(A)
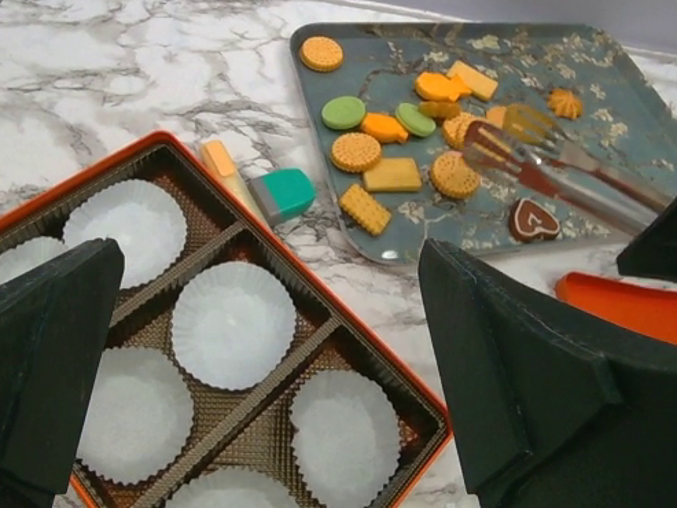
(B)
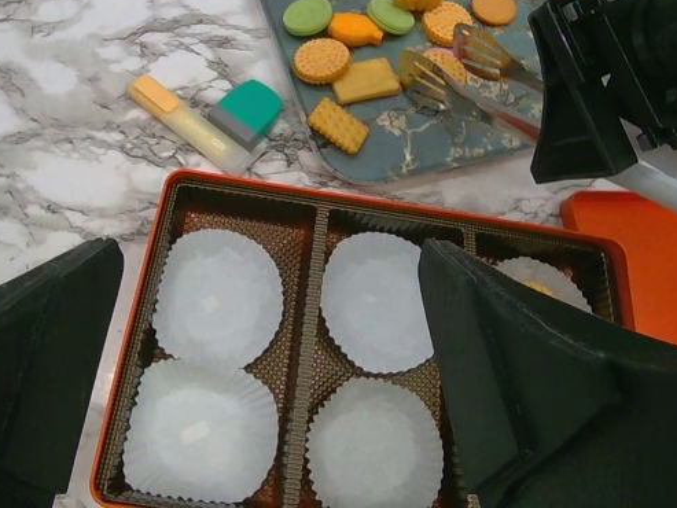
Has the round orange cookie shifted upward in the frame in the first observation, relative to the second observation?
no
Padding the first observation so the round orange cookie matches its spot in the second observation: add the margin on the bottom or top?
bottom
